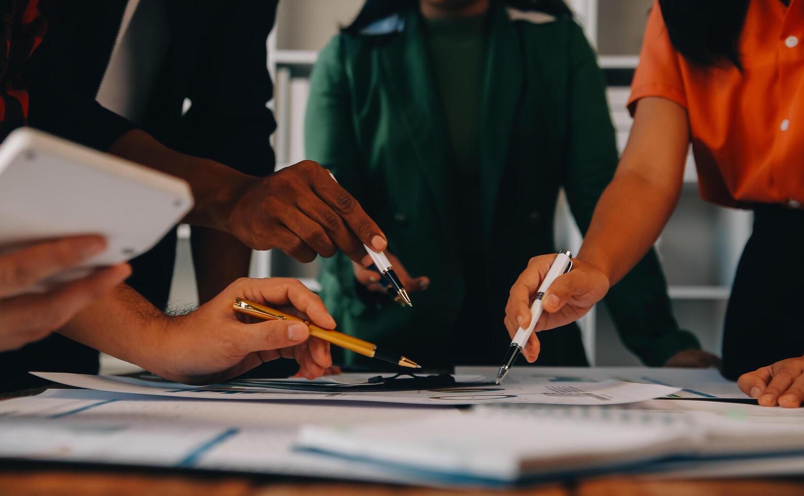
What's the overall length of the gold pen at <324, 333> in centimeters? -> 13.4cm
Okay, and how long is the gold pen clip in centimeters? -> 3.6cm
